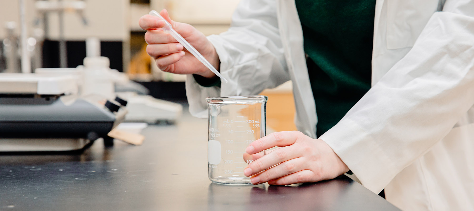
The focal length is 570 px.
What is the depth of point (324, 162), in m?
0.733
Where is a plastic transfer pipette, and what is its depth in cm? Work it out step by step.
Location: (187, 44)
Endpoints: (151, 10), (226, 81)
Apparent size = √((226 - 151)² + (81 - 10)²) = 103 px
True size ≈ 14.8 cm
Distance = focal length × true size / apparent size = 570 × 14.8 / 103 = 81.9 cm
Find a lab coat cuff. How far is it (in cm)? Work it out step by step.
Location: (361, 154)
Endpoints: (334, 126), (388, 183)
Apparent size = √((388 - 334)² + (183 - 126)²) = 79 px
True size ≈ 10.5 cm
Distance = focal length × true size / apparent size = 570 × 10.5 / 79 = 75.8 cm
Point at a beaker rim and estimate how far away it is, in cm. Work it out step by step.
Location: (237, 100)
Endpoints: (206, 100), (267, 99)
Apparent size = √((267 - 206)² + (100 - 99)²) = 61 px
True size ≈ 7.7 cm
Distance = focal length × true size / apparent size = 570 × 7.7 / 61 = 72.0 cm
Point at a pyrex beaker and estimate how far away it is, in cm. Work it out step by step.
Location: (233, 135)
Endpoints: (221, 183), (242, 96)
Apparent size = √((242 - 221)² + (183 - 96)²) = 89 px
True size ≈ 11.2 cm
Distance = focal length × true size / apparent size = 570 × 11.2 / 89 = 71.7 cm
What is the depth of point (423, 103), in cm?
76.3
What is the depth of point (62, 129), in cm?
94.5
